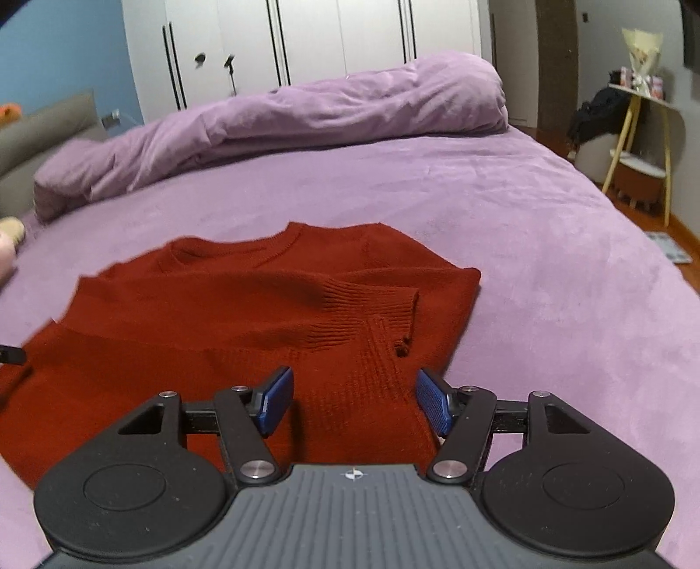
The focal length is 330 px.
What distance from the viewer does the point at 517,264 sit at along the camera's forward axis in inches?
10.34

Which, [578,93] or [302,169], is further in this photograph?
[578,93]

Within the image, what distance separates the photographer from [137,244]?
438mm

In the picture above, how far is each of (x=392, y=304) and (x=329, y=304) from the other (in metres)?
0.047

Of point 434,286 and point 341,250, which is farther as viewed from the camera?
point 341,250

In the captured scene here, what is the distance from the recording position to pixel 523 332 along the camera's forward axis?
0.673 ft

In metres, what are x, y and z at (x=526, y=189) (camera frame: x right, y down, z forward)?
(0.232, -0.142, 0.377)

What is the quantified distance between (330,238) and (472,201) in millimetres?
183

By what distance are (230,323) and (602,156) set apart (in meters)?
2.101

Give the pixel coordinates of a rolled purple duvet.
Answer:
[306,114]

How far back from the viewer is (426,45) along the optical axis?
1.445 metres

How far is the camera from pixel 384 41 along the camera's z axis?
1.463m

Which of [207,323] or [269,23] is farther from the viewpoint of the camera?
[269,23]

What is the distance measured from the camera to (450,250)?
0.966ft

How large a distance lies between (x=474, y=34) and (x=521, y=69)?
1.736m

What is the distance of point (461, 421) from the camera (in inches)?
2.91

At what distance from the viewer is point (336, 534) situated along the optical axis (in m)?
0.040

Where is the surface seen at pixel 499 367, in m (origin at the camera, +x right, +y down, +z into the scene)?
(0.092, 0.046, 0.188)
